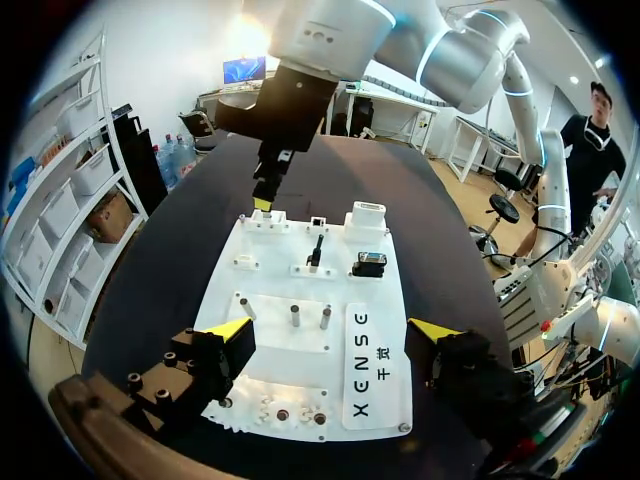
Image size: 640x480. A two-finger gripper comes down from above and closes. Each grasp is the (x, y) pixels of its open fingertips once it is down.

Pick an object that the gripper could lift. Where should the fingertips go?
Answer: [[341, 213], [389, 234]]

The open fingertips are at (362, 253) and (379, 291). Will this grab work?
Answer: Yes

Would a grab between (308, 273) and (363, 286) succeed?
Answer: No

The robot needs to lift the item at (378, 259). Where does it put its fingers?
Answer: [[341, 268], [392, 277]]

